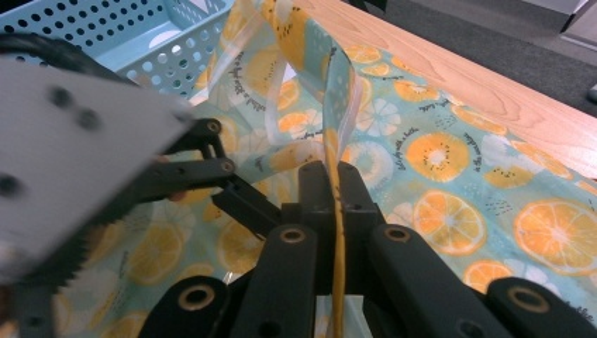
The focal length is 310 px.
(1) From this vantage point, how far off is pixel (14, 107) in meters? A rough figure will do.
Solution: around 0.08 m
(2) Where along the depth axis is pixel (424, 244), counting from the camera in meters? A rough figure will do.
Solution: around 0.07 m
(3) Which lies at a shorter distance from the camera: pixel (482, 147) or pixel (89, 309)?
Solution: pixel (89, 309)
